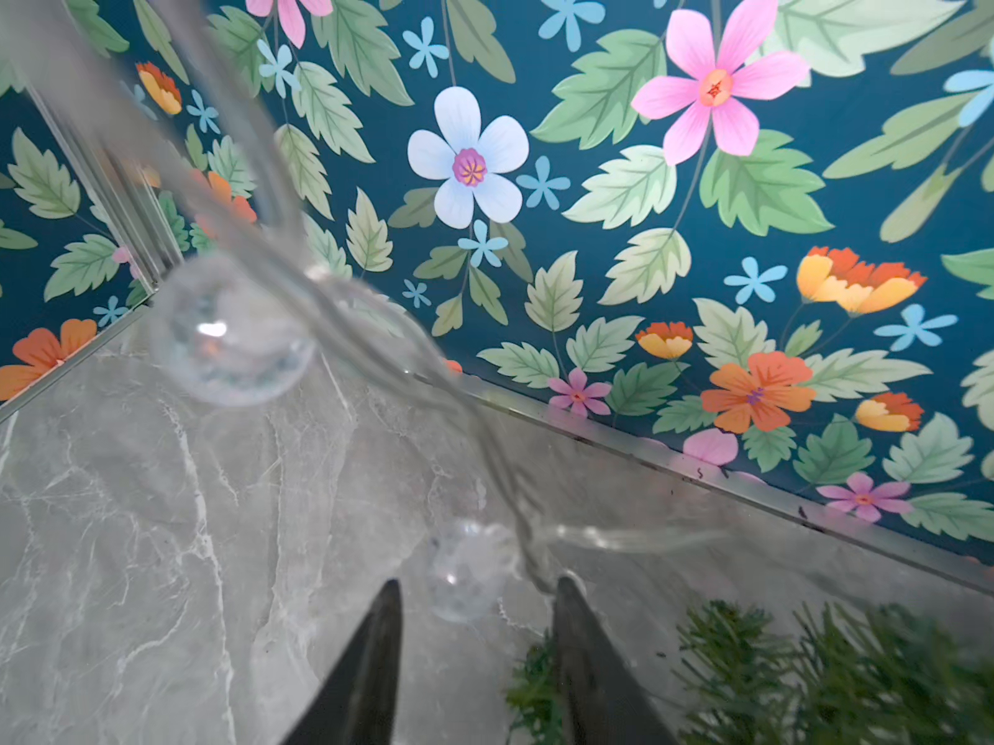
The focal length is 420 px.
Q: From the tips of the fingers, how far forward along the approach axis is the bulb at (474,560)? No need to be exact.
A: About 15 centimeters, forward only.
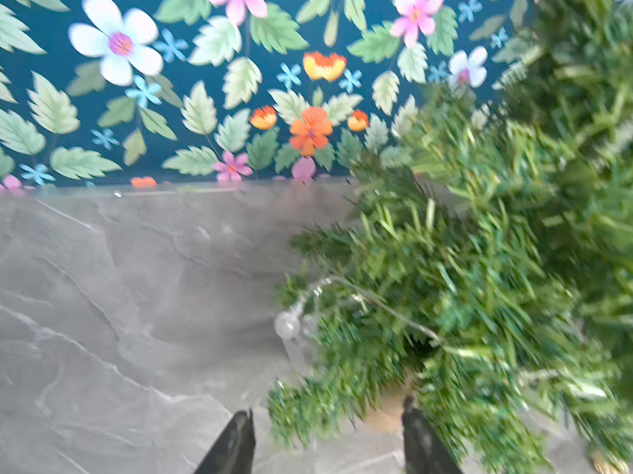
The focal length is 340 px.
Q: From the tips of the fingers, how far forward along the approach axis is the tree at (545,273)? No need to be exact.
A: About 8 centimeters, forward only.
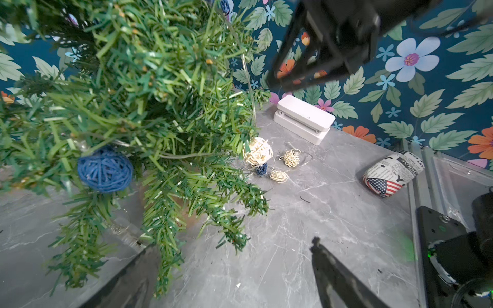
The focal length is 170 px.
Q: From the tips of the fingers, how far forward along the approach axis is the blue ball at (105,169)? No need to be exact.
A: About 3 centimeters, forward only.
